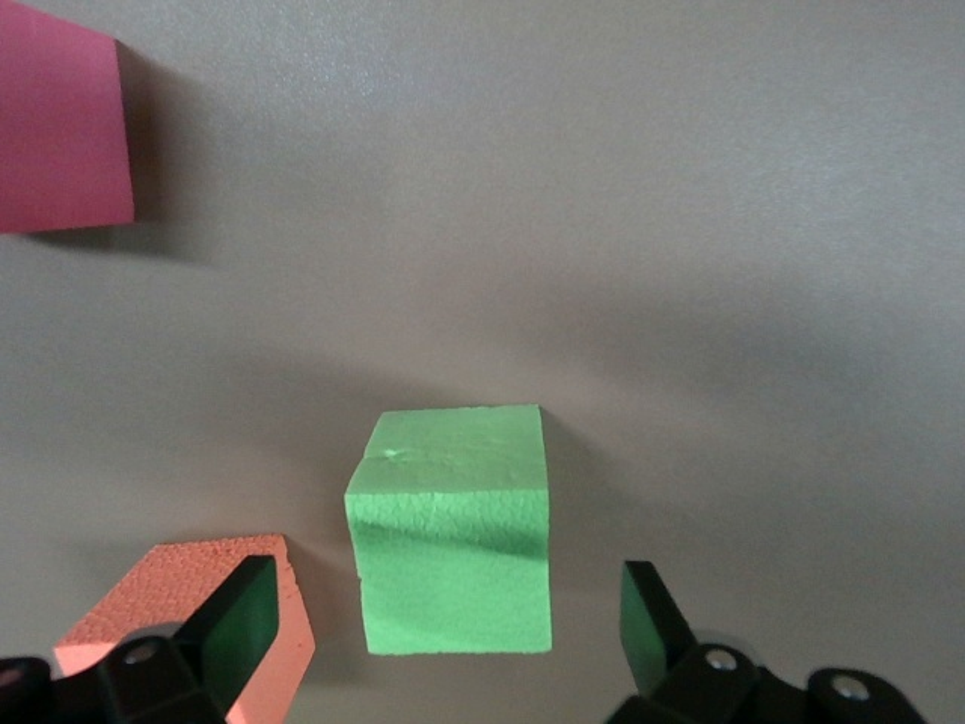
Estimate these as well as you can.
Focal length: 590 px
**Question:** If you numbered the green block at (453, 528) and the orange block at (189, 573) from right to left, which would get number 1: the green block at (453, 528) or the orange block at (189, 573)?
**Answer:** the green block

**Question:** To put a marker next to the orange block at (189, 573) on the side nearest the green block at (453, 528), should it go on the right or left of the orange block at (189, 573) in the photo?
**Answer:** right

